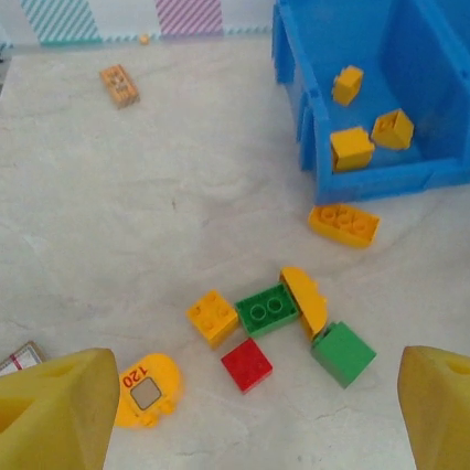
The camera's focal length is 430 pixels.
In a left-right mirrored copy of the photo, which side of the small red square brick at (x=246, y=364) is the green two-stud brick at (x=340, y=351) on, left or right?
A: right
B: left
-> B
To move the green two-stud brick at (x=340, y=351) onto the spot of the small red square brick at (x=246, y=364) by the shortest path, which way does it go in the image, left or right?
A: left
B: right
-> A
